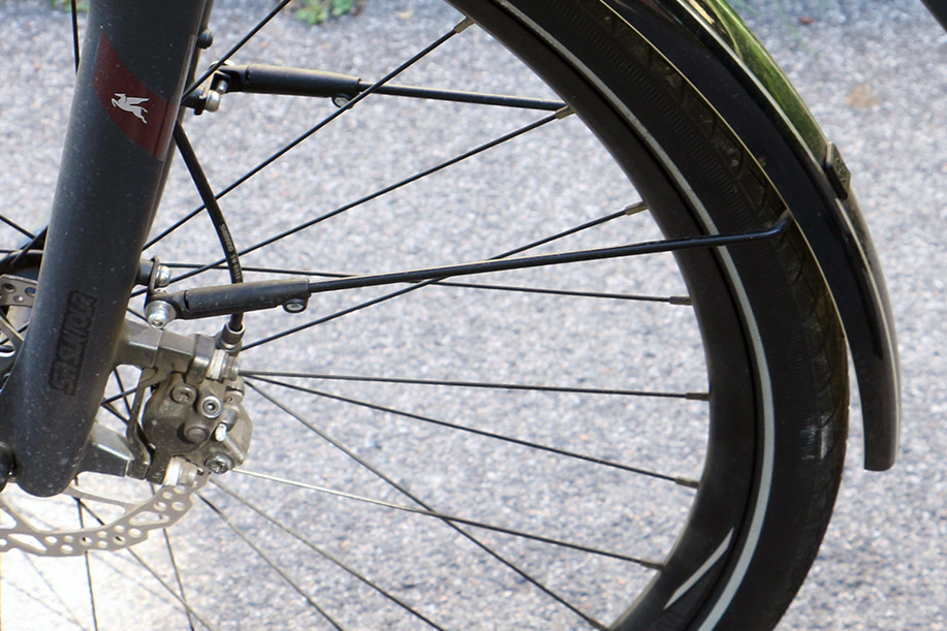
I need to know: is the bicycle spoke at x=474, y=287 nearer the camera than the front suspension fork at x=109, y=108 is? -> No
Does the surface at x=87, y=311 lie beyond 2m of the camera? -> No
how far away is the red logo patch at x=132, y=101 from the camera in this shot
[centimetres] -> 88.9cm from the camera.
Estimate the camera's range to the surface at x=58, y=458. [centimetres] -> Somewhere near 99.7cm.
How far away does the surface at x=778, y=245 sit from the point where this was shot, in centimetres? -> Its depth is about 95.5cm.
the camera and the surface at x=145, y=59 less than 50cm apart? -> No
